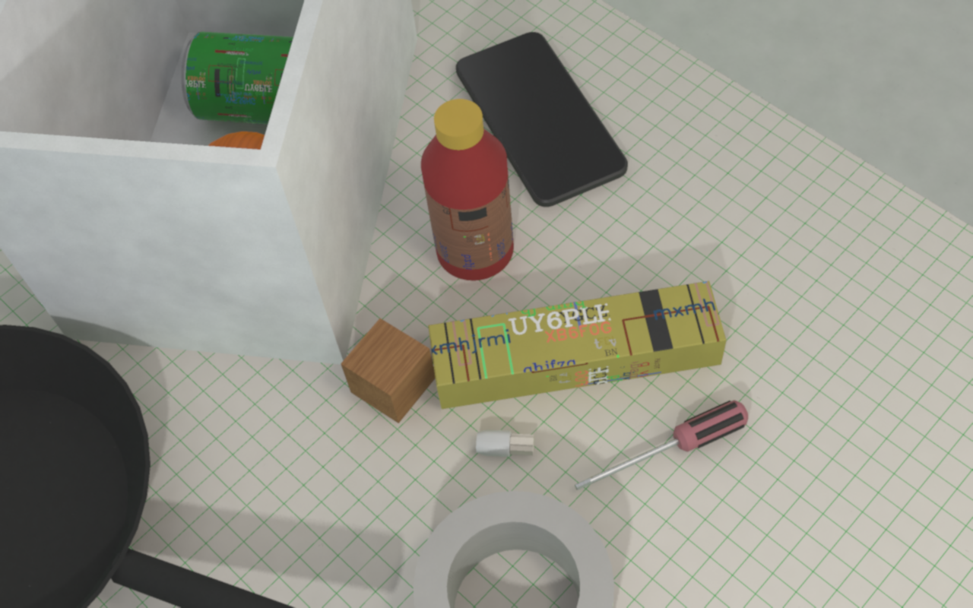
### Does the cube seen at (388, 370) fall at a range of less than 10 inches from the camera?
no

### I want to know how far the plug seen at (504, 443) is from the camera. Give it in inches. Digits only.
30.3

### Give me the range from the camera to the phone seen at (541, 119). Give it in inches. Digits only.
35.9

### what is distance of the screwdriver seen at (690, 435) to the camera
Give it in inches. Digits only.
29.9

### Tell me which of the spot at (337, 74) and the spot at (111, 110) is more distant from the lens.
spot at (111, 110)

### Has the spot at (289, 581) got more than 70 inches of space between it and the camera?
no

